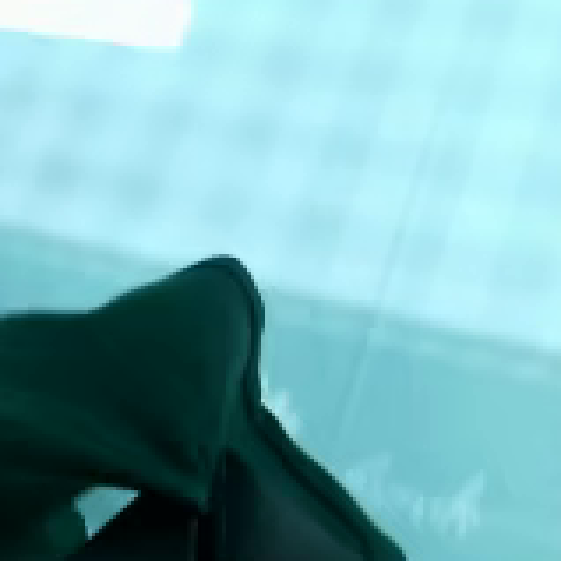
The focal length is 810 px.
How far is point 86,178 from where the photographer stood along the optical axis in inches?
26.03

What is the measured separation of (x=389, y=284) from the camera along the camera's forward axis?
2.014 ft

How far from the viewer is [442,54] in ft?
2.221

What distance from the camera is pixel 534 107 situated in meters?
0.653

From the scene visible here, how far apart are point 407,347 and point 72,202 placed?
29.1cm

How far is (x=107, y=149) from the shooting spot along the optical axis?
668mm

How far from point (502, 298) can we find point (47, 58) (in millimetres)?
432

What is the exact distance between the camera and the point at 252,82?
0.683 meters

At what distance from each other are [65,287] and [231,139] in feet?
0.596

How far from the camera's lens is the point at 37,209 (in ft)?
2.156

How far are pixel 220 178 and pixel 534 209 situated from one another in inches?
9.43

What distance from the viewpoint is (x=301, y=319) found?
0.611 meters

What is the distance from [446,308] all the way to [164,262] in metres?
0.215

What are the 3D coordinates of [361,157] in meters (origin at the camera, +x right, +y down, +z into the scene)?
(0.064, -0.098, 0.658)

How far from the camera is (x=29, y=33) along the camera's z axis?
0.716 metres

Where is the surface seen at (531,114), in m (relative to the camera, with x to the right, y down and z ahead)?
(0.191, -0.127, 0.651)

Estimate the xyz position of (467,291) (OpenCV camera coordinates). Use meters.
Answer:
(0.135, 0.008, 0.604)

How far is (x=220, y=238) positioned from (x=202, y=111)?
0.117 m
